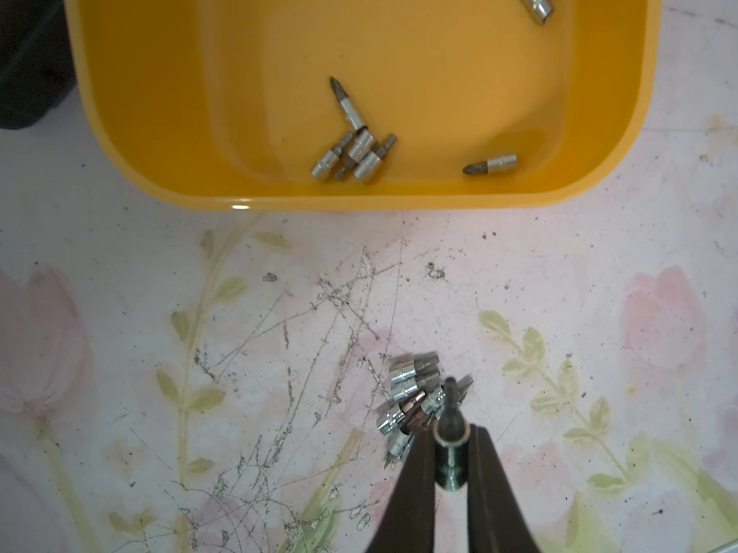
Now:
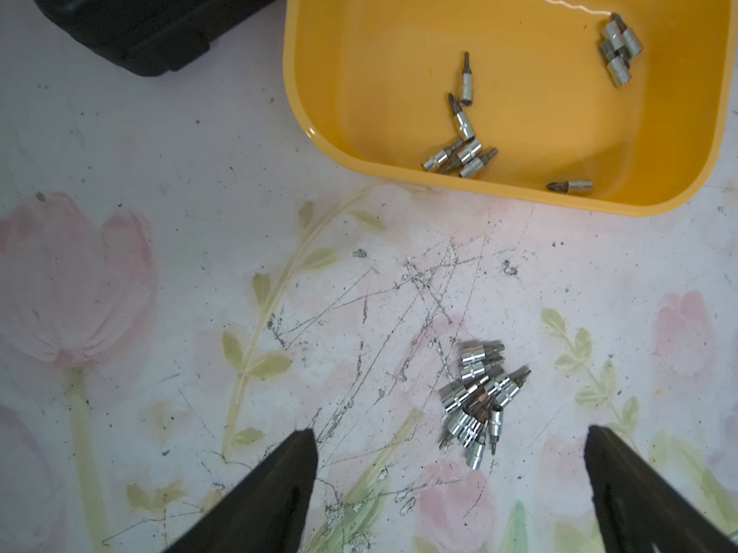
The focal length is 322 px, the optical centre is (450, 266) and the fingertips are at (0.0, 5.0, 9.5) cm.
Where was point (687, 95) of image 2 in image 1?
[615, 18]
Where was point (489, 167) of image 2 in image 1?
[391, 158]
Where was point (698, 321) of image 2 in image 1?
[680, 303]
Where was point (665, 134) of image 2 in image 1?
[598, 77]
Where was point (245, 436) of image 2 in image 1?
[197, 465]
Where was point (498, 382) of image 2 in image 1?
[434, 398]
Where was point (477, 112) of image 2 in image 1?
[370, 91]
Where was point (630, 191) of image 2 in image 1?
[565, 160]
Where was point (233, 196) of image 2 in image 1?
[133, 236]
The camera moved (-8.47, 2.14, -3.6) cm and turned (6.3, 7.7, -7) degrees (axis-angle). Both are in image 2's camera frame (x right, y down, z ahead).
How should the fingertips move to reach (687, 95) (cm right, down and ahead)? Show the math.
In image 1: (615, 18)
Lens distortion: small
With the camera's turn undone = (615, 18) rotated by (-6.3, -7.7, 7) degrees = (578, 99)
Disparity in x = 578 - 687 = -109 px
Pixels from centre = 578 - 450 = 128 px
Depth = (focal length × move right - pixels from centre × move ahead) / disparity = (322 × (-8.47) - 128 × (-3.6)) / (-109) = (-2727.34 - (-460.8)) / (-109) = -2266.54 / (-109) = 20.8 cm
Right of the camera ≈ 15.3 cm
Down from the camera ≈ -10.4 cm
From the fingertips = (right, down, depth) - fingertips = (15.3, -10.4, 20.8) - (0.0, 5.0, 9.5) = (15.3, -15.4, 11.3) cm
Between the fingers? no
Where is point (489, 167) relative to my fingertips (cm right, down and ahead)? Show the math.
In image 1: (391, 158)
Lens distortion: small
With the camera's turn undone = (391, 158) rotated by (-6.3, -7.7, 7) degrees = (359, 184)
Disparity in x = 359 - 489 = -130 px
Pixels from centre = 359 - 450 = -91 px
Depth = (focal length × move right - pixels from centre × move ahead) / disparity = (322 × (-8.47) - (-91) × (-3.6)) / (-130) = (-2727.34 - 327.6) / (-130) = -3054.94 / (-130) = 23.5 cm
Right of the camera ≈ 2.8 cm
Down from the camera ≈ -6.8 cm
From the fingertips = (right, down, depth) - fingertips = (2.8, -6.8, 23.5) - (0.0, 5.0, 9.5) = (2.8, -11.8, 14.0) cm
Between the fingers? no
